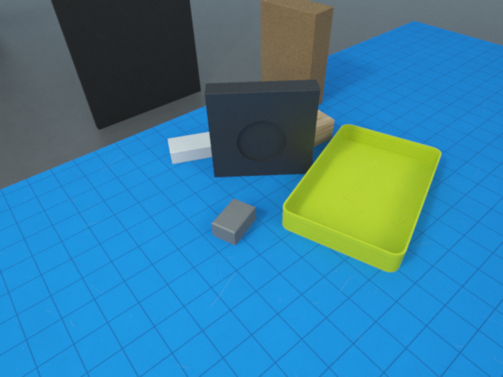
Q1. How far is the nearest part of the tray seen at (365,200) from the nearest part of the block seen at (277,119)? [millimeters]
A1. 5 mm

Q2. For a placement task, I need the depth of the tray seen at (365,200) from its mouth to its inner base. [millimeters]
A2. 21 mm

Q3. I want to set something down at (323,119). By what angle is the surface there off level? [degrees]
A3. 1°

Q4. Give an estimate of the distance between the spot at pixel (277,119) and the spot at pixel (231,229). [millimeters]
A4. 112 mm

